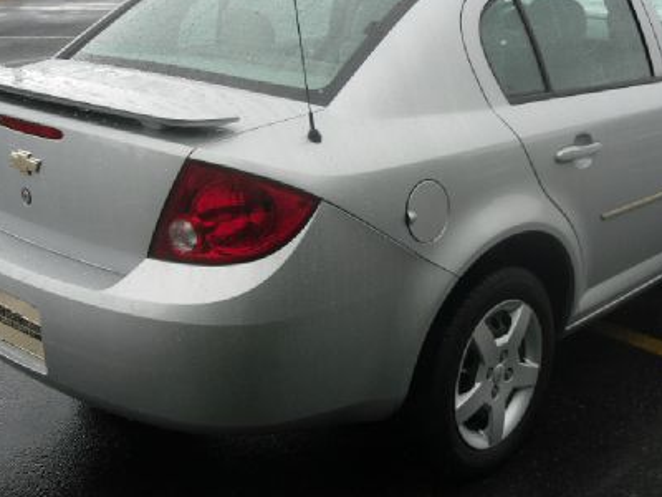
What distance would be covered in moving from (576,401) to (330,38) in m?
1.56

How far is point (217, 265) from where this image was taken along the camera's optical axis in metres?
2.61

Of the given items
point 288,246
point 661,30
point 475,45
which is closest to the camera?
point 288,246

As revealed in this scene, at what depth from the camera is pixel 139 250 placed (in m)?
2.73

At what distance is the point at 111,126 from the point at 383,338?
2.98 ft

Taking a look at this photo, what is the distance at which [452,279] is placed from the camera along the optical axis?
2.85m

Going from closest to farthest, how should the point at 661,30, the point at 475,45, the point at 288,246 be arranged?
the point at 288,246, the point at 475,45, the point at 661,30

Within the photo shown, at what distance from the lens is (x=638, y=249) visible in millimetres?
3676

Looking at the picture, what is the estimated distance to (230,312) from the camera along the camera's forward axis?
2.55 m

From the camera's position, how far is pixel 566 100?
332 cm

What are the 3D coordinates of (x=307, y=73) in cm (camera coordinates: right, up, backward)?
(-7, 50, -303)

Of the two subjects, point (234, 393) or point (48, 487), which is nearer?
point (234, 393)

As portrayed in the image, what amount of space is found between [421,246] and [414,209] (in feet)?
0.32

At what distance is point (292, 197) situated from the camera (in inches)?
102

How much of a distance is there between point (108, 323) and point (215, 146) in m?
0.51

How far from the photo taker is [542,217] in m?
3.12

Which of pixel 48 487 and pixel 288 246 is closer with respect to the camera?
pixel 288 246

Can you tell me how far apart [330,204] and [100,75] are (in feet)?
3.39

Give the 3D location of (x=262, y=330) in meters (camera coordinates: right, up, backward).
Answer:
(-0.16, -0.20, -2.57)

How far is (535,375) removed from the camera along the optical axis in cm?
331

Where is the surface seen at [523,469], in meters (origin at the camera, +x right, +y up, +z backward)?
(0.59, -0.68, -3.27)

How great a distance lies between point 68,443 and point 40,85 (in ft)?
3.84

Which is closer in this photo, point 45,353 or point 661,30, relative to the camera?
point 45,353
